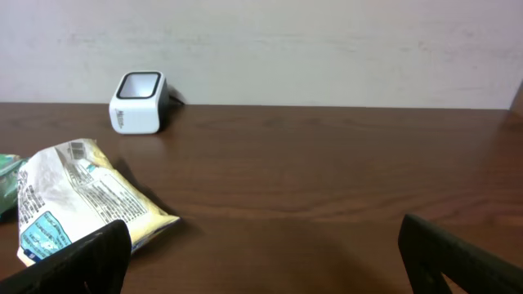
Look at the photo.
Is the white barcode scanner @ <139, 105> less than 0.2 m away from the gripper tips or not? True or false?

False

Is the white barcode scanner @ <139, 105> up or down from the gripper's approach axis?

Down

